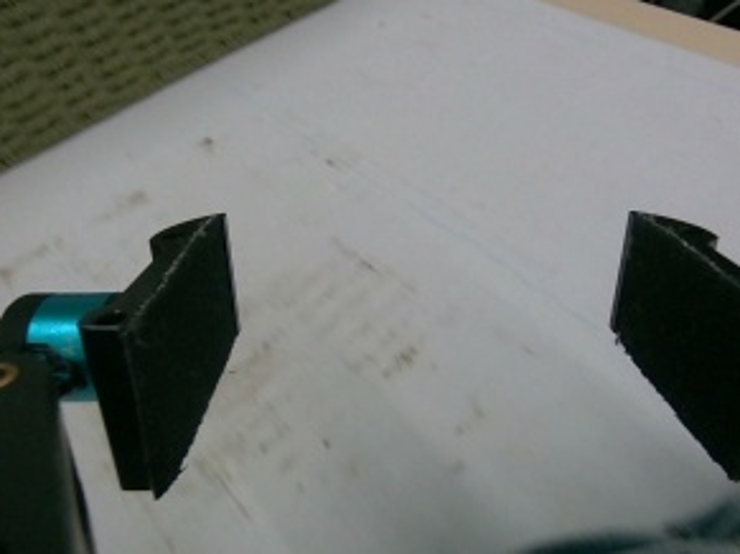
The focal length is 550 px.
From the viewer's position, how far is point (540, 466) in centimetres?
17.7

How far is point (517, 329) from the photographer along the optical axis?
21.1 cm

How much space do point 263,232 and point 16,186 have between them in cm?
15.1

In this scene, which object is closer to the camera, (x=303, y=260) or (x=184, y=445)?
(x=184, y=445)

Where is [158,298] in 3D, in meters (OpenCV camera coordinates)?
(-0.031, 0.003, 0.081)

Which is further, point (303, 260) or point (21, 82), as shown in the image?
point (21, 82)

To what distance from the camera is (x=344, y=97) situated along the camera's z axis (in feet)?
1.065

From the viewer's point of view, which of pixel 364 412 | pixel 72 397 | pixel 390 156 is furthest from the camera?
pixel 390 156

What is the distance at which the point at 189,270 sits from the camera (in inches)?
3.60

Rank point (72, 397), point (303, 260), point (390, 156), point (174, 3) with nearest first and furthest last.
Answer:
point (72, 397) → point (303, 260) → point (390, 156) → point (174, 3)

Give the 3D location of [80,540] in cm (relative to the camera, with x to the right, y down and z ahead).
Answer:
(-2.6, 2.3, 4.9)

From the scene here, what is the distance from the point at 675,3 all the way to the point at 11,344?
1.592m

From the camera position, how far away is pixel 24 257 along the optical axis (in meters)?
0.265

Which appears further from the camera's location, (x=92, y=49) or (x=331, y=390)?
(x=92, y=49)

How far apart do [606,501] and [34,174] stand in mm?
320

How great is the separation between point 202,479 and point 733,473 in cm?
15.8

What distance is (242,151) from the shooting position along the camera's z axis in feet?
0.987

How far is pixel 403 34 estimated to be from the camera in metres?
0.367

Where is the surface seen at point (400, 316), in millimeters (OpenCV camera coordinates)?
(12, 16, 220)

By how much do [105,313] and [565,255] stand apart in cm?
19.7

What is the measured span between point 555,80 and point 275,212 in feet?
0.590

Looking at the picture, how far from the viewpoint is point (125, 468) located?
0.078 m

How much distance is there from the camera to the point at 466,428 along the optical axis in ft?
0.616
